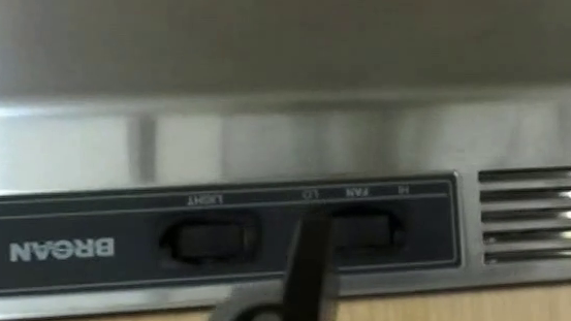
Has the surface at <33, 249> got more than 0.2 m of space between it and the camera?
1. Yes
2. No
1
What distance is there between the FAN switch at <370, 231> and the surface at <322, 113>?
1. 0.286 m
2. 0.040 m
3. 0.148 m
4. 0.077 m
2
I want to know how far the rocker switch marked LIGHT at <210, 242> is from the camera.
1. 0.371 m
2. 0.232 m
2
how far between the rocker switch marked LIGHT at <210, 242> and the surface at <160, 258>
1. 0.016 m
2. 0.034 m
1
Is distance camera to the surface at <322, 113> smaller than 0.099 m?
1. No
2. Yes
1
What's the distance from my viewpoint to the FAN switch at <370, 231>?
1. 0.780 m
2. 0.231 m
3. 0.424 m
2
